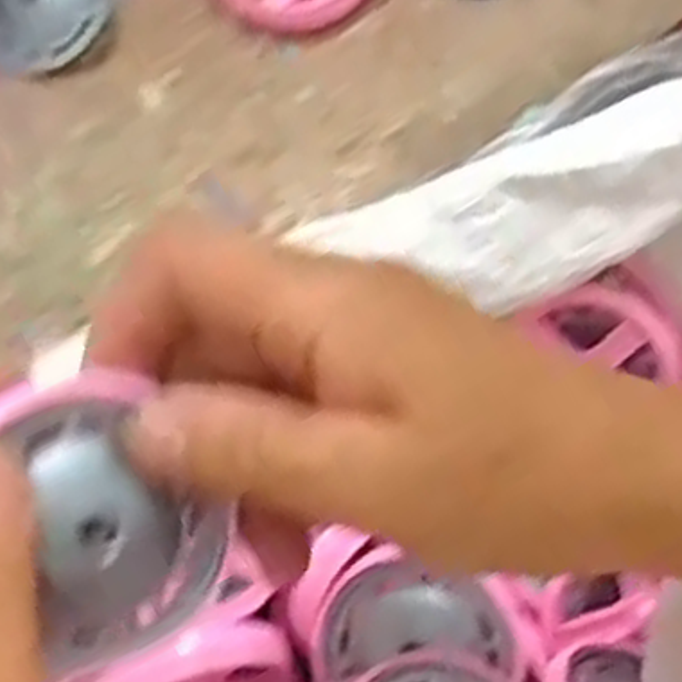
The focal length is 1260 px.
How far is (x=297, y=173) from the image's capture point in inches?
18.54

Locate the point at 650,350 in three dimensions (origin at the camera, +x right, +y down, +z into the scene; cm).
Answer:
(10.4, 0.3, 42.0)

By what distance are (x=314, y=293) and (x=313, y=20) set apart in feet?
0.88

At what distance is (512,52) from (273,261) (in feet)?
0.88

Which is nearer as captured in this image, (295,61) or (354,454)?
(354,454)

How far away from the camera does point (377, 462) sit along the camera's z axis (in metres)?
0.25

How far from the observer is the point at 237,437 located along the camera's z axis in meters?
0.26

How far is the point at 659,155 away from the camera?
15.29 inches

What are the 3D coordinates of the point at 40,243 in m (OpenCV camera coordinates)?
(-0.108, -0.034, 0.463)

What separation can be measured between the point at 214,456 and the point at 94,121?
26.4cm

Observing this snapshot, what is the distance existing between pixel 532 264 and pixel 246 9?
175mm

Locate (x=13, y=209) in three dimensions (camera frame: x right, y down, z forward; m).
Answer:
(-0.120, -0.047, 0.473)

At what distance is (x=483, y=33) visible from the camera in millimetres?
502

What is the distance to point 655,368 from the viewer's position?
0.42m

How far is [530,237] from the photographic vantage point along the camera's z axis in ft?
1.30

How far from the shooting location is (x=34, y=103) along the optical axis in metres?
0.49

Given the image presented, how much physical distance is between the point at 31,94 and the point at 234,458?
282 millimetres

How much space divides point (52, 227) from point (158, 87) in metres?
0.07

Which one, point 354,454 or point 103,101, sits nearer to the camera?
point 354,454

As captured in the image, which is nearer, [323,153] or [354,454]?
[354,454]

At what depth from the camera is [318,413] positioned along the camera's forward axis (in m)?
0.26
